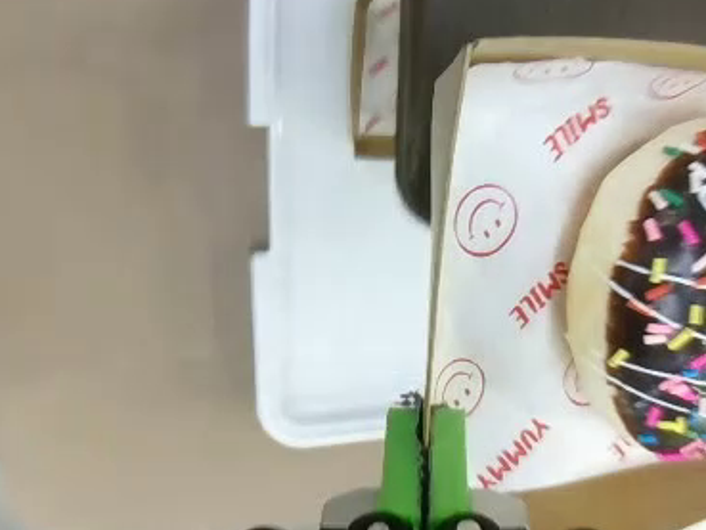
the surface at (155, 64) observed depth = 49.0 centimetres
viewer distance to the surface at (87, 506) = 60.9 centimetres
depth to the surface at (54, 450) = 58.1 centimetres
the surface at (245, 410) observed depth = 60.8 centimetres
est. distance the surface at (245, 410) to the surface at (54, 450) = 18.4 centimetres
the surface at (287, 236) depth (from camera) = 54.8 centimetres
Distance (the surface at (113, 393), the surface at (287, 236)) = 20.8 centimetres
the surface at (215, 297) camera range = 56.4 centimetres
